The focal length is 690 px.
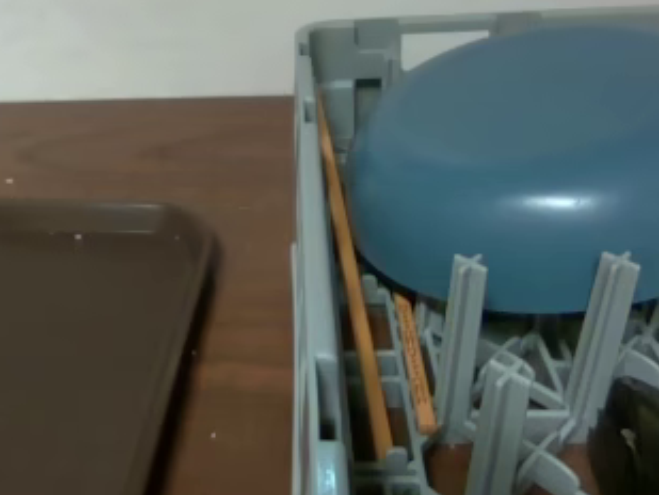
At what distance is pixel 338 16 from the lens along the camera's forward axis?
56.9 cm

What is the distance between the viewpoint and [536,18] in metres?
0.47

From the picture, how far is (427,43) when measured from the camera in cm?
48.0

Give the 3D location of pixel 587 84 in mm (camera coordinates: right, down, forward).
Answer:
(115, -74, 321)

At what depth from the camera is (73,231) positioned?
0.43 m

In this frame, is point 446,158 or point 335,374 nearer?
point 335,374

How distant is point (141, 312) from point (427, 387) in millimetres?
155

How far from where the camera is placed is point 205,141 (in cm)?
53.2

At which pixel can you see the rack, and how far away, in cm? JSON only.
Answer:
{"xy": [318, 429], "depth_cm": 18.4}

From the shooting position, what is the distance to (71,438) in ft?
0.97

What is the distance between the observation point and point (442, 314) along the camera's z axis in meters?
0.34

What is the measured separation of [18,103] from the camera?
60.0 cm

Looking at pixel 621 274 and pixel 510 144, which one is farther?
pixel 510 144

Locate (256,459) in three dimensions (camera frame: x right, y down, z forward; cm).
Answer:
(-3.1, 8.8, 29.4)

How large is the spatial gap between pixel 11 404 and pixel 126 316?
7.4cm

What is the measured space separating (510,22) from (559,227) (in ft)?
0.82

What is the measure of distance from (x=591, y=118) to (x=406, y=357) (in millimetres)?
129

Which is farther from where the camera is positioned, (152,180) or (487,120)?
(152,180)
